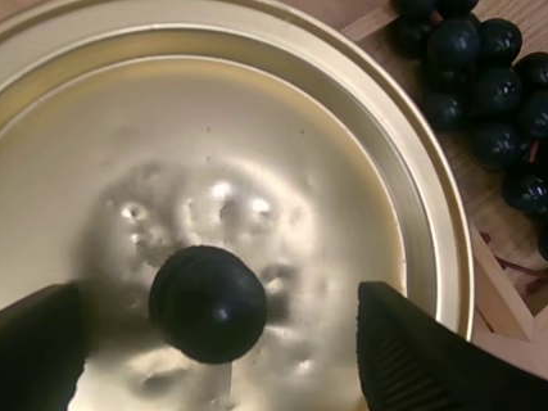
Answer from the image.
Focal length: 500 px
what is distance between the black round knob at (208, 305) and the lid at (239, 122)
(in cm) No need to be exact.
That's roughly 5 cm.
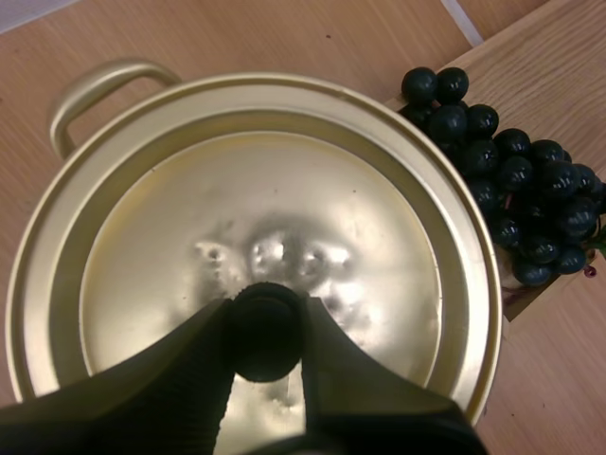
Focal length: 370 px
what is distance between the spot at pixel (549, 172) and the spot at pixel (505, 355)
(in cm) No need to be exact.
That's roughly 13 cm.
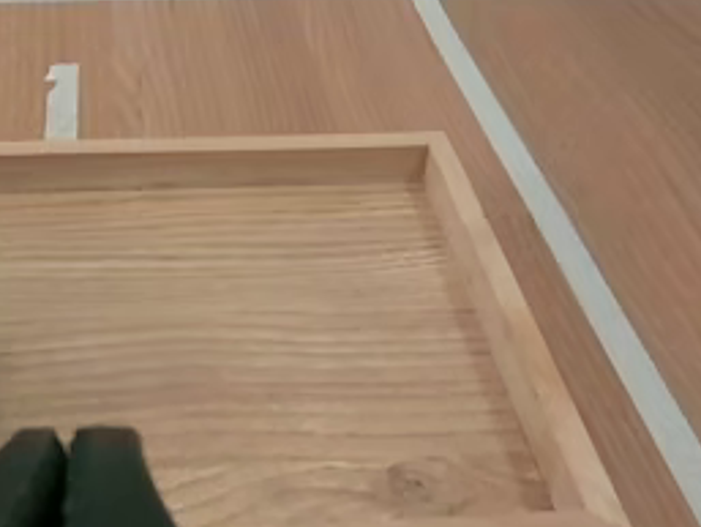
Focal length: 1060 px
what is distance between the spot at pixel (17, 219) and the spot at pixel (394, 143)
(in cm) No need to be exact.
That's roughly 13 cm.
